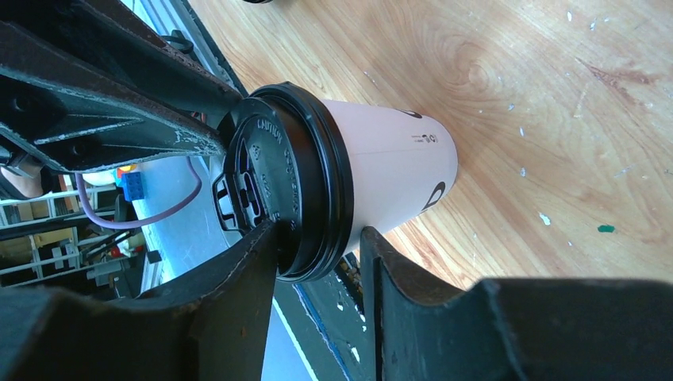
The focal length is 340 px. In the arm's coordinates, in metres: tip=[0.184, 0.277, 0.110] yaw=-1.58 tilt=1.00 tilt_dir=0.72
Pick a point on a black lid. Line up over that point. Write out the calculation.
Black lid: at (288, 178)
Where the gripper would land: (439, 193)
Gap right in the picture ≈ 0.006 m, after correcting for the viewing angle (in raw pixels, the point is left of the landing spot)
Gap up in the picture ≈ 0.026 m
Picture right, in the arm's axes = (cos(yaw), sin(yaw)) = (cos(-1.58), sin(-1.58)) = (-0.009, -1.000)
Picture up, in the arm's axes = (-sin(yaw), cos(yaw)) = (1.000, -0.009)
Move = gap right × picture right + gap up × picture up = 0.006 × (-0.009, -1.000) + 0.026 × (1.000, -0.009) = (0.026, -0.006) m
Target = tip + move = (0.184, 0.277) + (0.026, -0.006) = (0.210, 0.271) m
Length of the move = √(0.026² + (-0.006)²) = 0.027 m
Lined up to begin with (within 0.02 m)? 0.027 ≥ 0.02, so no
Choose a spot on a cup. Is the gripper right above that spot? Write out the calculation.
Cup: at (340, 167)
Where the gripper would land: (439, 193)
Gap right in the picture ≈ 0.021 m, after correcting for the viewing angle (in raw pixels, the point is left of the landing spot)
Gap up in the picture ≈ 0.031 m
Picture right, in the arm's axes = (cos(yaw), sin(yaw)) = (cos(-1.58), sin(-1.58)) = (-0.009, -1.000)
Picture up, in the arm's axes = (-sin(yaw), cos(yaw)) = (1.000, -0.009)
Move = gap right × picture right + gap up × picture up = 0.021 × (-0.009, -1.000) + 0.031 × (1.000, -0.009) = (0.031, -0.021) m
Target = tip + move = (0.184, 0.277) + (0.031, -0.021) = (0.215, 0.256) m
Length of the move = √(0.031² + (-0.021)²) = 0.037 m
Lined up (within 0.02 m)? 0.037 ≥ 0.02, so no
